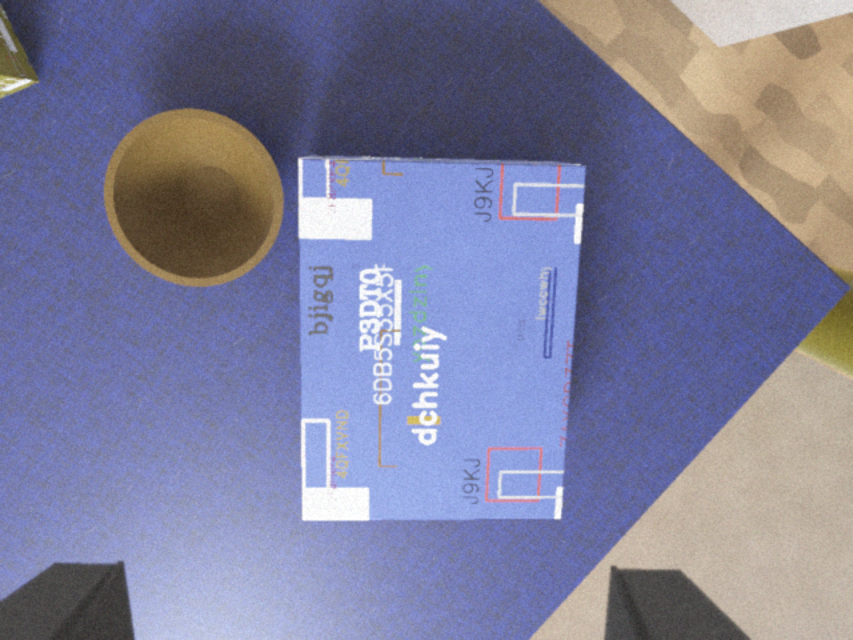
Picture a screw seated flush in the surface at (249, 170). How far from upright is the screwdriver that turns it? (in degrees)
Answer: 56
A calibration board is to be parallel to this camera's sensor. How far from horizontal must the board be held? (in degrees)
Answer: 14
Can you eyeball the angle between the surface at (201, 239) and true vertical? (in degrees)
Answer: 37
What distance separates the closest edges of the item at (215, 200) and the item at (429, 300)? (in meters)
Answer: 0.011
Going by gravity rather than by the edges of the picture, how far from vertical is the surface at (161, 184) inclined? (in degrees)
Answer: 37
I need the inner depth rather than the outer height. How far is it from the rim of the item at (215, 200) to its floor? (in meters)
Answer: 0.045
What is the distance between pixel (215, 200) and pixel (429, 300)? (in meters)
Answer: 0.157
